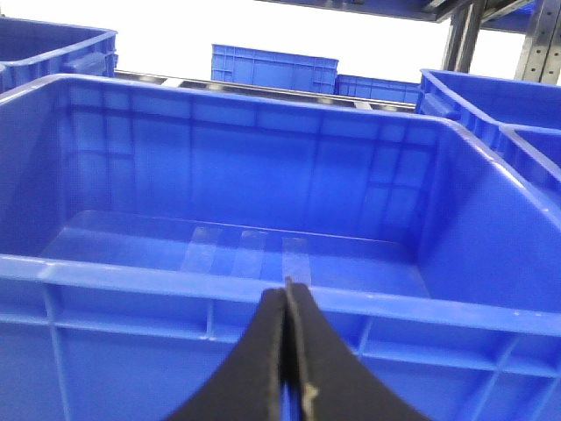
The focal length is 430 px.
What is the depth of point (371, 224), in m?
0.521
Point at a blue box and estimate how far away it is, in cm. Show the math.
Pixel: (248, 66)
Endpoints: (212, 62), (334, 76)
Apparent size = √((334 − 212)² + (76 − 62)²) = 123 px
Actual size ≈ 41.8 cm
Distance from the camera = focal length × actual size / apparent size = 430 × 41.8 / 123 = 146.1 cm
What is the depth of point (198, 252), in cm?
47.5
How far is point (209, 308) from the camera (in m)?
0.187
